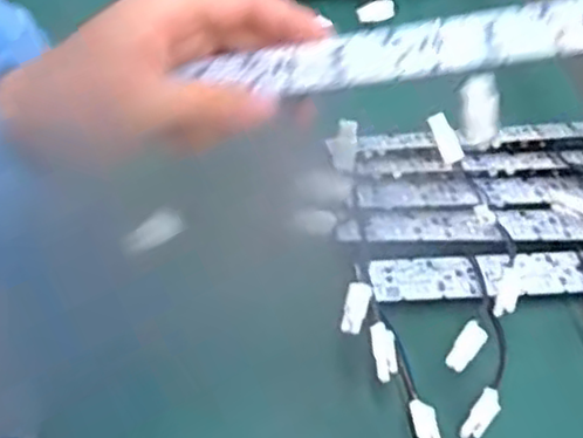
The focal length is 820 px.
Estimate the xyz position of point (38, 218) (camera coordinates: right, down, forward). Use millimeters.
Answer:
(-123, -1, 402)

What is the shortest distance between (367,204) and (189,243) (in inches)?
3.92

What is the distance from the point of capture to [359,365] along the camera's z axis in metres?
0.42

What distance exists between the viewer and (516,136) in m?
0.47

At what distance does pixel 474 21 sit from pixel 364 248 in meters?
0.15

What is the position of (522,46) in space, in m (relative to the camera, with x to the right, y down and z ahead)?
(0.093, -0.069, 0.324)

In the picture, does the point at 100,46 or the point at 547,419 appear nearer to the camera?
the point at 100,46

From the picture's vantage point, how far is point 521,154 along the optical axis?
470mm

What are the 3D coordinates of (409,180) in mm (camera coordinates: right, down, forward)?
(67, -22, 462)

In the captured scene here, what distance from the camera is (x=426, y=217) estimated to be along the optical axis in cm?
44.7

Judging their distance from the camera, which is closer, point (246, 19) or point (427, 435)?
point (246, 19)

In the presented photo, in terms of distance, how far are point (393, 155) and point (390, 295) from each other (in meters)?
0.08

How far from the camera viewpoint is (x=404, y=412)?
1.334ft

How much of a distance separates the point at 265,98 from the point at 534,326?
18.2cm

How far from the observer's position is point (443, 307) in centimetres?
42.6

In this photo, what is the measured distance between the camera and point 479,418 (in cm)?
39.9

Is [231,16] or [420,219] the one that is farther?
[420,219]

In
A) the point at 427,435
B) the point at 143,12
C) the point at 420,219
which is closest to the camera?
the point at 143,12

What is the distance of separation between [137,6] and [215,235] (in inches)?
4.99

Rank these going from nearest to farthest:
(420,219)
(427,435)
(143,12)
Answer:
(143,12), (427,435), (420,219)

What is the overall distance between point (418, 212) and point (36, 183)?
199mm

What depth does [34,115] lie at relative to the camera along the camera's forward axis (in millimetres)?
360

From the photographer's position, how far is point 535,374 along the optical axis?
40.9cm
